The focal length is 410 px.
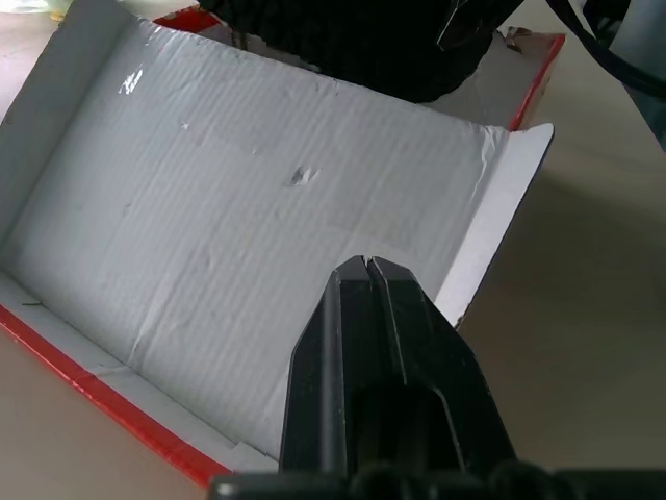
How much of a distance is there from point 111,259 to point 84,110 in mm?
73

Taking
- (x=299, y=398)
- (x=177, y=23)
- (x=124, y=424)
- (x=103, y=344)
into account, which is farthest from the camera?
(x=177, y=23)

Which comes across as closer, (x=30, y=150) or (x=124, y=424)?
(x=124, y=424)

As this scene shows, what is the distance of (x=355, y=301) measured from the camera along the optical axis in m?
0.071

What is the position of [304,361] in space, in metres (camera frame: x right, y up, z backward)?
(-0.005, -0.018, -0.067)

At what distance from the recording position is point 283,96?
0.495 ft

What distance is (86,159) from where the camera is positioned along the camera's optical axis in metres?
0.167

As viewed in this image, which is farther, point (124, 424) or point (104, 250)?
point (104, 250)

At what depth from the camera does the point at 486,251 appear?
4.32 inches

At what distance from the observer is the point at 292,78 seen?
15.2 cm

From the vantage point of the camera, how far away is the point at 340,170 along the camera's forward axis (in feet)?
0.453

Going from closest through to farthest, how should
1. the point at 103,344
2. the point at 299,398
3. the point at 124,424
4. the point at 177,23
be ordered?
the point at 299,398
the point at 124,424
the point at 103,344
the point at 177,23

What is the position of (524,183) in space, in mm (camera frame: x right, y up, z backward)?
(51, 18, -110)

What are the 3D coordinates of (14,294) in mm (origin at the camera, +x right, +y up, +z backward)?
(-122, -16, -155)

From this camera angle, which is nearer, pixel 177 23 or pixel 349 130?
pixel 349 130

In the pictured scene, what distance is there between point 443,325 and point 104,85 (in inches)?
7.09

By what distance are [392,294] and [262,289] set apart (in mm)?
69

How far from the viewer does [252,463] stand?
11.8cm

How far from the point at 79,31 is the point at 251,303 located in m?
0.143

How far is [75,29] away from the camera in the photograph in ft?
0.563

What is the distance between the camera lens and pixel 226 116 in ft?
0.506

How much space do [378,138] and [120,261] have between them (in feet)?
0.337

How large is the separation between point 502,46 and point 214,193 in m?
0.172
